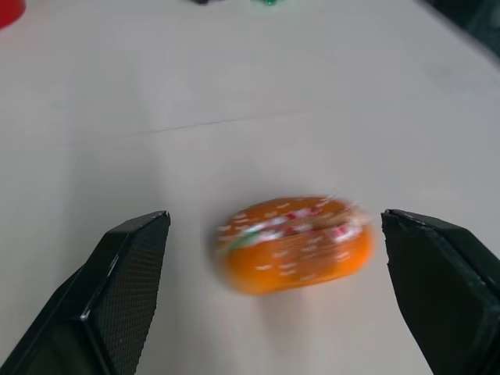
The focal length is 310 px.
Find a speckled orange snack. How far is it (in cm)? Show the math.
Location: (282, 244)
Edges: (218, 256), (369, 227)
Apparent size = √((369 - 218)² + (256 - 227)²) = 154 px
Actual size ≈ 7.8 cm
Depth = focal length · actual size / apparent size = 310 · 7.8 / 154 = 15.7 cm
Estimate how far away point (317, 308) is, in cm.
15.8
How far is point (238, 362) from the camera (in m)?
0.141
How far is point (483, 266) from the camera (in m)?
0.062
